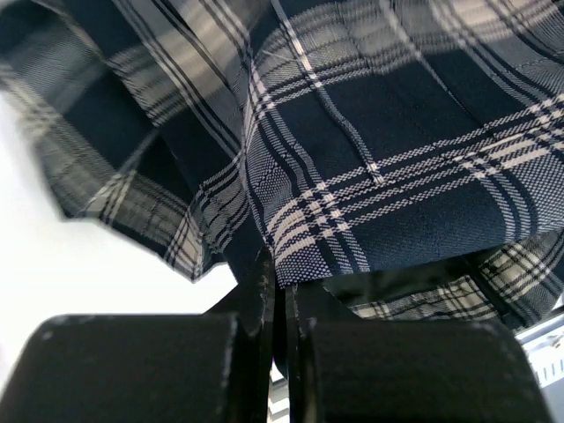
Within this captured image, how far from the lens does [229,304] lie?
8.5 centimetres

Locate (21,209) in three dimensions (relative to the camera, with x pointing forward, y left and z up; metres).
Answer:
(0.226, 0.169, 0.001)

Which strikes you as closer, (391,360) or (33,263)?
(391,360)

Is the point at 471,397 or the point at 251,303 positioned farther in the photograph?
the point at 251,303

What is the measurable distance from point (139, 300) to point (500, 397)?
0.862 ft

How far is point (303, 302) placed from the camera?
0.283ft

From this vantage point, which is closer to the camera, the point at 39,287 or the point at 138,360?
the point at 138,360

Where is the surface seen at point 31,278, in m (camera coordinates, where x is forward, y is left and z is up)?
(0.235, 0.170, -0.046)

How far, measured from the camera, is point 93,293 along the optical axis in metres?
0.247

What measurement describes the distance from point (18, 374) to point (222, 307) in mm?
54

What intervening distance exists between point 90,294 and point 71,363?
9.80 inches

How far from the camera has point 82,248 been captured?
0.786 ft

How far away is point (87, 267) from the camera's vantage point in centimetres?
24.3

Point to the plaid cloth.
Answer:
(370, 150)

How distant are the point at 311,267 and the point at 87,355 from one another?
0.074m

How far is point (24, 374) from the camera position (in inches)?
1.23

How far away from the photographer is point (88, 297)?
0.809 feet

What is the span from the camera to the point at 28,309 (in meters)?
0.238
